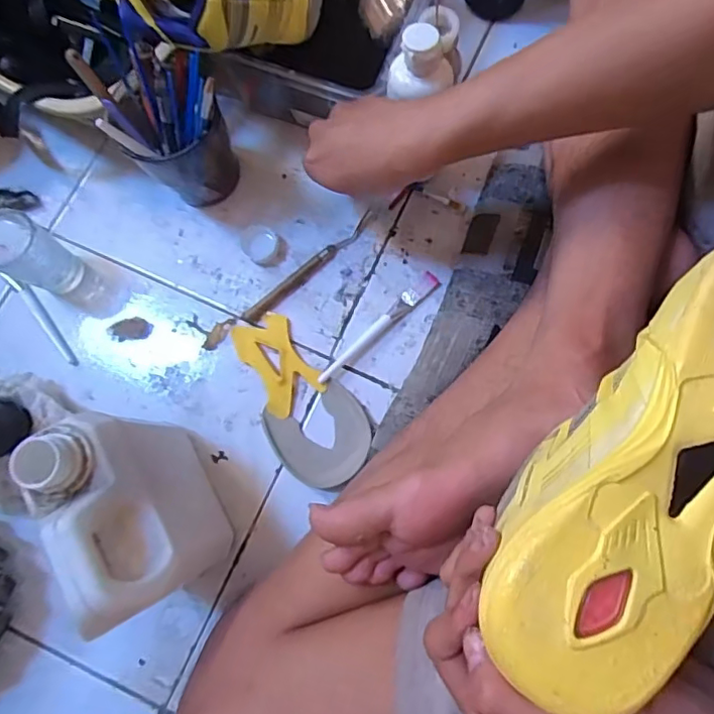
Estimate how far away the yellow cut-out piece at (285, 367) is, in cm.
50.1
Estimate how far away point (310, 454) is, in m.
0.474
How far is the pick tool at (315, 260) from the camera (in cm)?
52.1
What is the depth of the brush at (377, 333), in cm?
50.7
